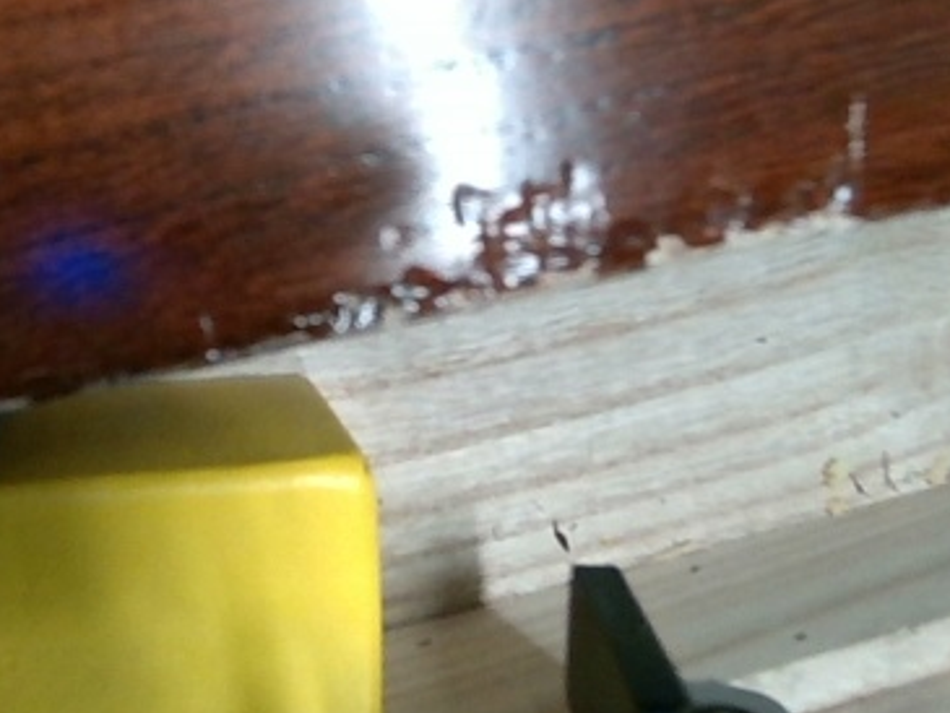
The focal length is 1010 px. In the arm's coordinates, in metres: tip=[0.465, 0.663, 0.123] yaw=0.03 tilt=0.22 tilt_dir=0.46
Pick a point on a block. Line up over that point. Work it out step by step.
Block: at (170, 615)
Where the gripper would land: (289, 591)
Offset right in the picture ≈ -0.020 m
Offset up in the picture ≈ 0.019 m, after correcting for the viewing angle (in raw pixels, the point is below the landing spot)
Picture right, in the arm's axes = (cos(yaw), sin(yaw)) = (cos(0.03), sin(0.03)) = (1.000, 0.030)
Picture up, in the arm's axes = (-sin(yaw), cos(yaw)) = (-0.030, 1.000)
Move = offset right × picture right + offset up × picture up = -0.020 × (1.000, 0.030) + 0.019 × (-0.030, 1.000) = (-0.021, 0.018) m
Goal = tip + move = (0.465, 0.663) + (-0.021, 0.018) = (0.444, 0.681) m
Distance to move = √((-0.021)² + 0.018²) = 0.028 m
Lined up to begin with (within 0.02 m)? 0.028 ≥ 0.02, so no
